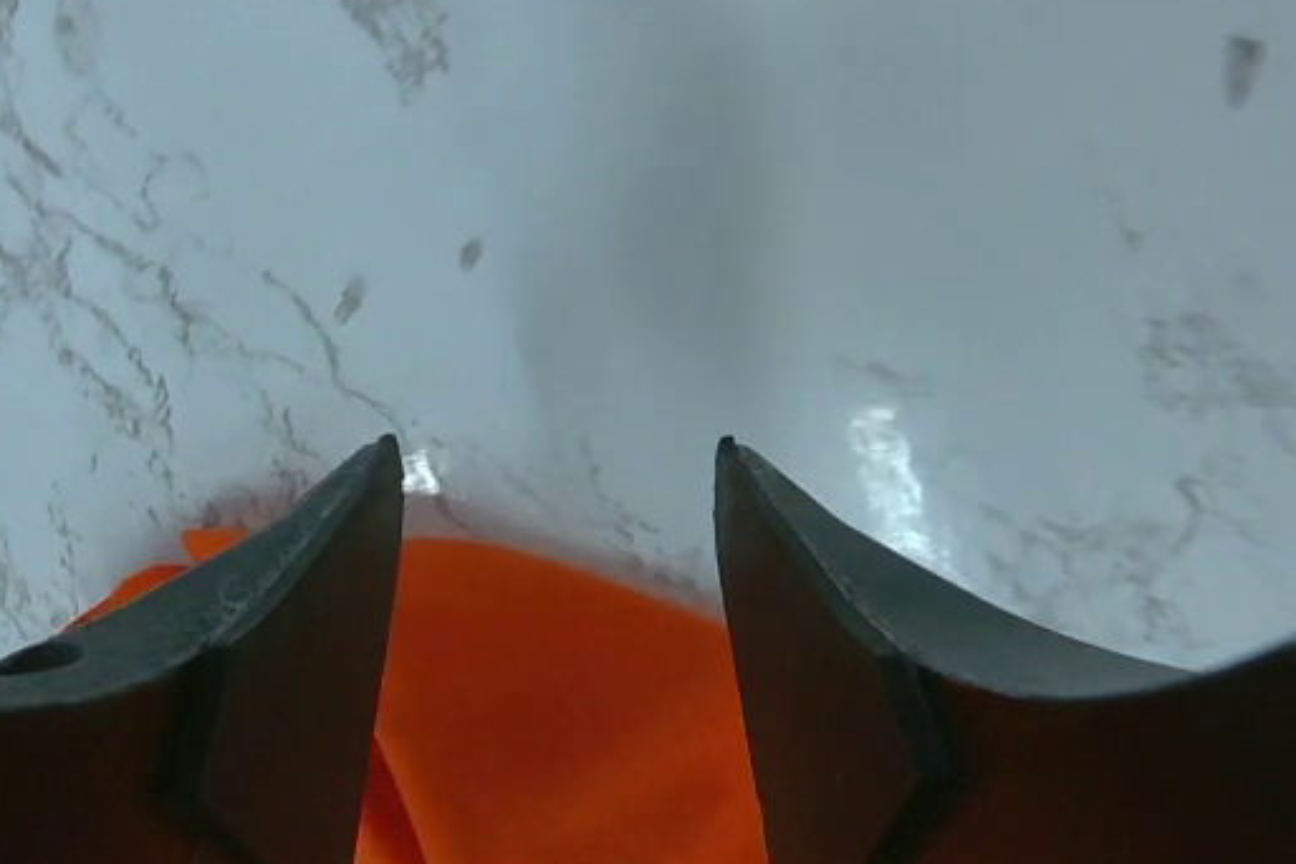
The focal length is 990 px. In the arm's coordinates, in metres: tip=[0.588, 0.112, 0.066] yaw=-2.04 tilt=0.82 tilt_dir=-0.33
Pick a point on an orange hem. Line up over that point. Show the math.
Orange hem: pixel (549, 733)
Spot straight below the gripper: (592, 422)
Offset right in the image ≈ -0.007 m
Offset up in the image ≈ -0.057 m
Image right, in the arm's axes = (cos(yaw), sin(yaw)) = (cos(-2.04), sin(-2.04)) = (-0.452, -0.892)
Image up, in the arm's axes = (-sin(yaw), cos(yaw)) = (0.892, -0.452)
Move = offset right × image right + offset up × image up = -0.007 × (-0.452, -0.892) + (-0.057) × (0.892, -0.452) = (-0.048, 0.032) m
Goal = tip + move = (0.588, 0.112) + (-0.048, 0.032) = (0.540, 0.144) m
Distance to move = √((-0.048)² + 0.032²) = 0.058 m
Lined up before the move (within 0.02 m)? 0.058 ≥ 0.02, so no
